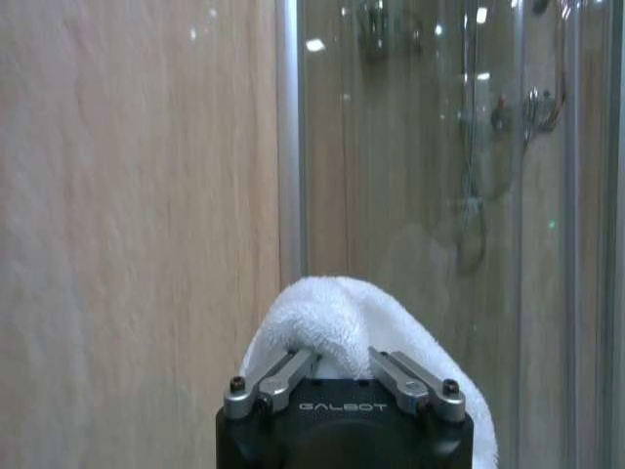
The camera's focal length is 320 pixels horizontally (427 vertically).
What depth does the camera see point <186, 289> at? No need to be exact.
37 cm or so.

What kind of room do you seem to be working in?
A bathroom with a shower

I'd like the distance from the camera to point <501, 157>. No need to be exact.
Point <501, 157> sits about 49 cm away.

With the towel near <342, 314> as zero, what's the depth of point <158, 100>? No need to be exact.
Depth difference is 16 cm.

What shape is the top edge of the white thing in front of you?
A rounded arch

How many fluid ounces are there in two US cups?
There are 16 US fluid ounces in two US cups.

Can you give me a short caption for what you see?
Gripper holding a white towel by a glass shower

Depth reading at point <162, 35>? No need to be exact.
That's 34 cm.

